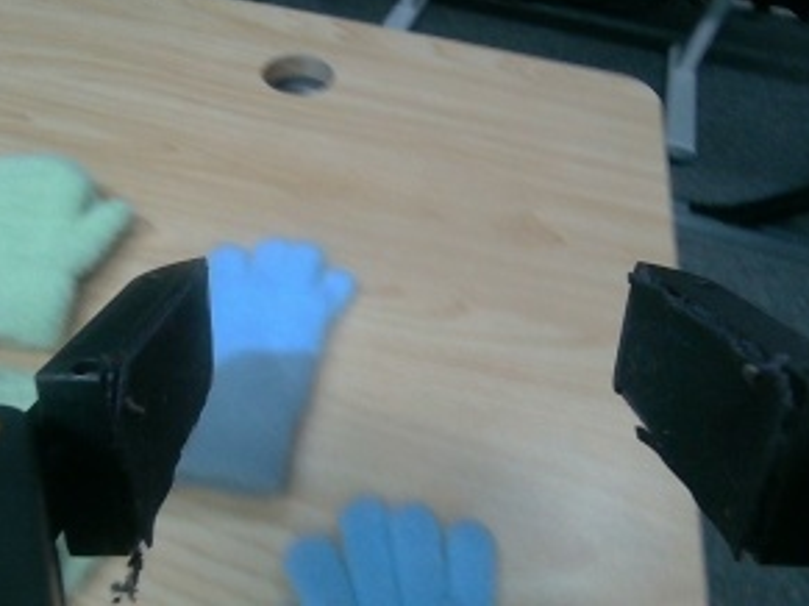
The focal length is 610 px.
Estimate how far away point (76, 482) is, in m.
0.068
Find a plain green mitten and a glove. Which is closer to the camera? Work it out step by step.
Plain green mitten: pixel (34, 234), depth: about 28.2 cm
Glove: pixel (415, 565), depth: about 21.1 cm
Comparison: 21.1 < 28.2
Closer: glove
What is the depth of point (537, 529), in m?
0.230
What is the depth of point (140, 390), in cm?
7.1
